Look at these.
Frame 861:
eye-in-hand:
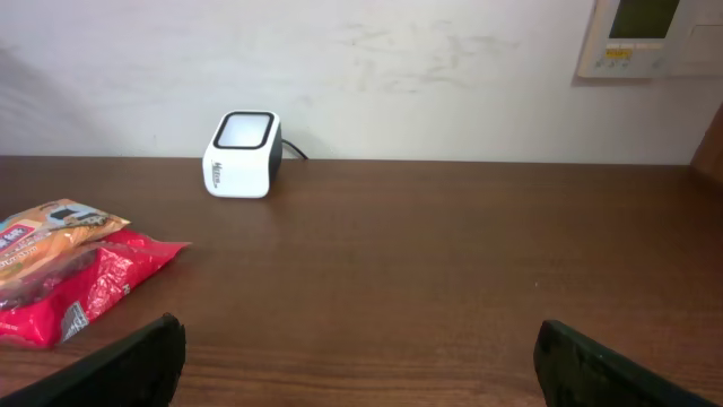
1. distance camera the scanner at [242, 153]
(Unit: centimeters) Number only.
48.7
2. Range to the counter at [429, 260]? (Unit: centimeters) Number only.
39.2
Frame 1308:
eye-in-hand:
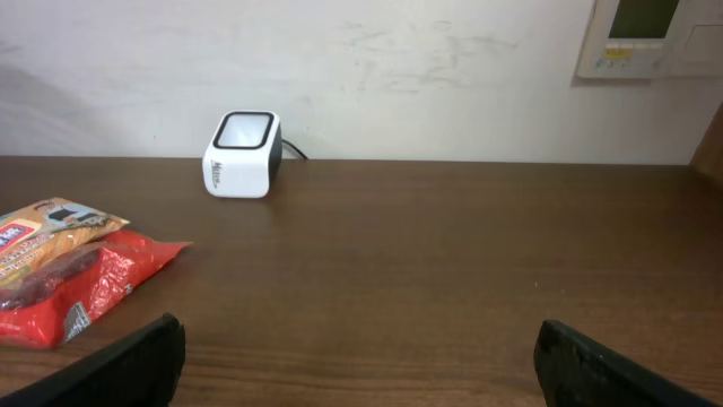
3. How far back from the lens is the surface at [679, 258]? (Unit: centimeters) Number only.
39.9
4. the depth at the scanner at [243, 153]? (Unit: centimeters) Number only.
48.7
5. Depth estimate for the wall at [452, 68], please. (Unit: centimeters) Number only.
56.1
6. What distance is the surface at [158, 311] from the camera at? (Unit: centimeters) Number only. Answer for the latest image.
32.6
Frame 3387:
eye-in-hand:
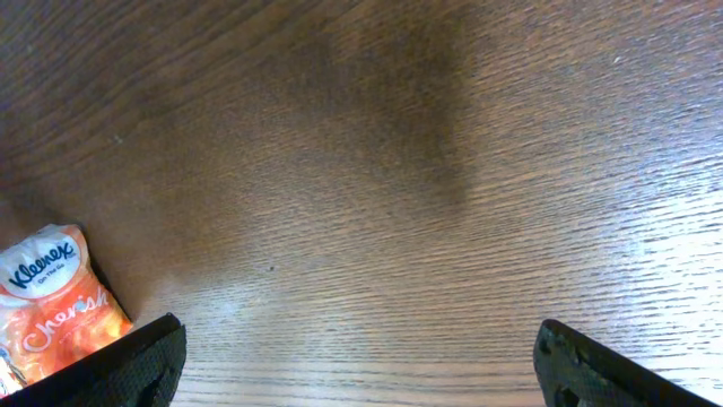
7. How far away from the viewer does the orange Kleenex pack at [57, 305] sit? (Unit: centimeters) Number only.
18.4
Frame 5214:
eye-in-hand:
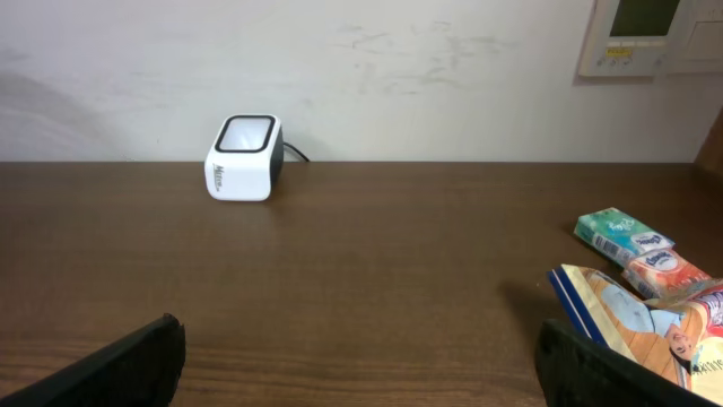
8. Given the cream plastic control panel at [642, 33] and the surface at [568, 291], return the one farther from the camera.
cream plastic control panel at [642, 33]
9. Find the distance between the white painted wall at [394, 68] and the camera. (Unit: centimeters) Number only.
56.1
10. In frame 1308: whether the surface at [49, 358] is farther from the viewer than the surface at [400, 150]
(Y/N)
N.
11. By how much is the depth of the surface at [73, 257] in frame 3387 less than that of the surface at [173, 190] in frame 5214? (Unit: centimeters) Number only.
35.6
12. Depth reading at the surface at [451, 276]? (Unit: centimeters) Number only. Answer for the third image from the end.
37.0
